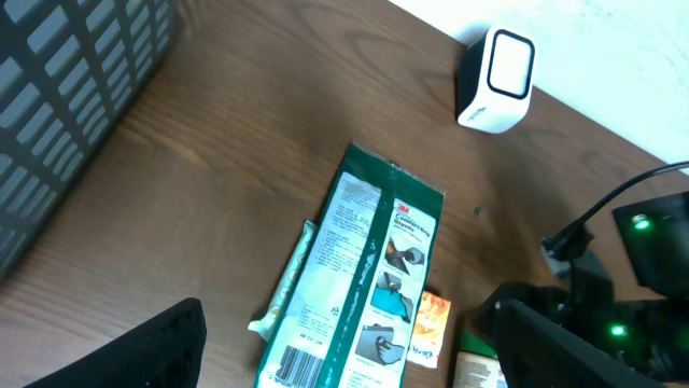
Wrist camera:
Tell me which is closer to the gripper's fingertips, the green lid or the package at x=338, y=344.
The package
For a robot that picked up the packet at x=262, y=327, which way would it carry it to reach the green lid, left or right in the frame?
Right
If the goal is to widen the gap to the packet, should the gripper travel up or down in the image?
Up
